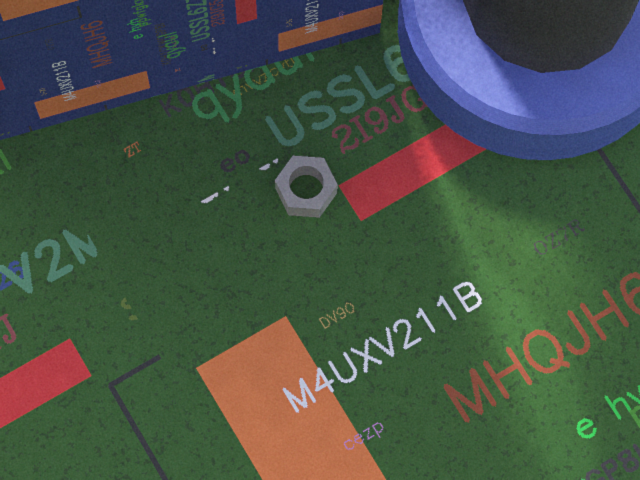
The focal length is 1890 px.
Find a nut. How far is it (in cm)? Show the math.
Location: (306, 168)
Edge pixels: (275, 184), (336, 188)
Apparent size = √((336 - 275)² + (188 - 184)²) = 61 px
Physical size ≈ 2.2 cm
Distance = focal length × physical size / apparent size = 1890 × 2.2 / 61 = 68.2 cm
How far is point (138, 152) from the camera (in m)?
0.685
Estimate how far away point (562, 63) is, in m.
0.651
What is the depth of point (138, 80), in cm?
67.1
